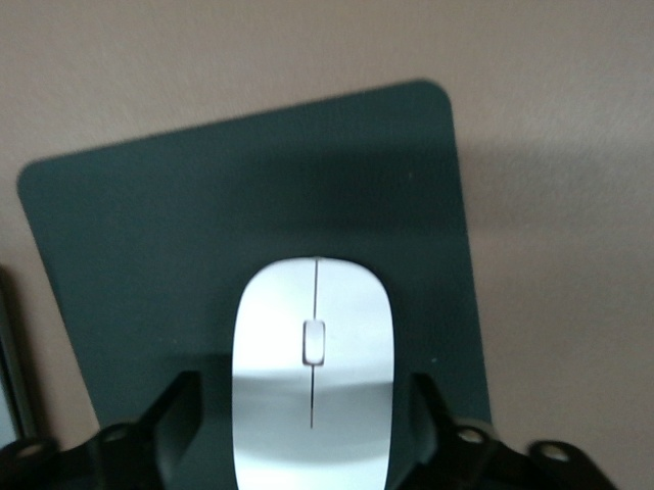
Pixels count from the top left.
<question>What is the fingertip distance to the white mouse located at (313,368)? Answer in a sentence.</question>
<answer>I'd put it at 3.7 cm.</answer>
